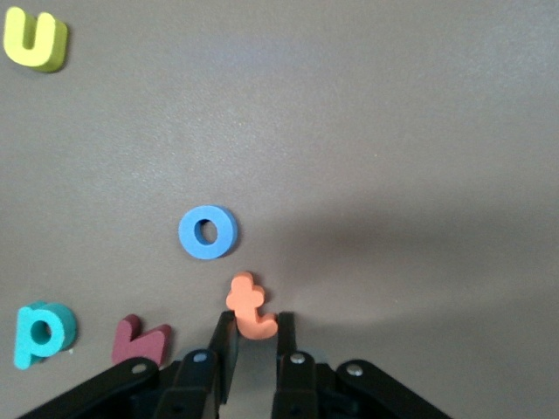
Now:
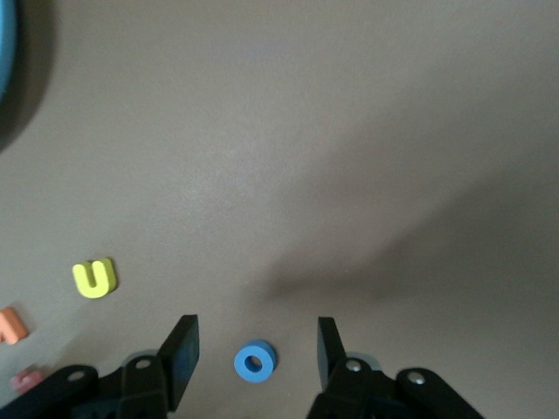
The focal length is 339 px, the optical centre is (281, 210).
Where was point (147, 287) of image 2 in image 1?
[103, 84]
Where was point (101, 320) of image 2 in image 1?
[20, 108]
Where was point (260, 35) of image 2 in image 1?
out of view
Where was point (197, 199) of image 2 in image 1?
out of view
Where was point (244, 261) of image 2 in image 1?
[248, 94]
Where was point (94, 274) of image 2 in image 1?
[35, 34]
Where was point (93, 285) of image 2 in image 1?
[29, 45]
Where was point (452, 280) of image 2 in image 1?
[501, 213]
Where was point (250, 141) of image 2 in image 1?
out of view
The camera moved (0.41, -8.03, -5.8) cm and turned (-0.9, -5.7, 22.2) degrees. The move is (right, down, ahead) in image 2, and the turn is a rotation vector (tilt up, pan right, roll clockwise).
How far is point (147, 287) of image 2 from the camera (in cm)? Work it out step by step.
Same point in image 1: (103, 84)
Lens distortion: small
Without the rotation = (103, 84) rotated by (0.9, 5.7, -22.2) degrees = (110, 152)
Parallax in y = 152 - 287 = -135 px
Pixels from centre = 152 - 210 = -58 px
Depth = (focal length * move down - pixels from centre * move ahead) / parallax = (339 * (-8.03) - (-58) * (-5.8)) / (-135) = (-2722.17 - 336.4) / (-135) = -3058.57 / (-135) = 22.7 cm
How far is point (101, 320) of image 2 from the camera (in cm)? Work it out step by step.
Same point in image 1: (20, 108)
Lens distortion: small
Without the rotation = (20, 108) rotated by (0.9, 5.7, -22.2) degrees = (51, 203)
Parallax in y = 203 - 320 = -117 px
Pixels from centre = 203 - 210 = -7 px
Depth = (focal length * move down - pixels from centre * move ahead) / parallax = (339 * (-8.03) - (-7) * (-5.8)) / (-117) = (-2722.17 - 40.6) / (-117) = -2762.77 / (-117) = 23.6 cm
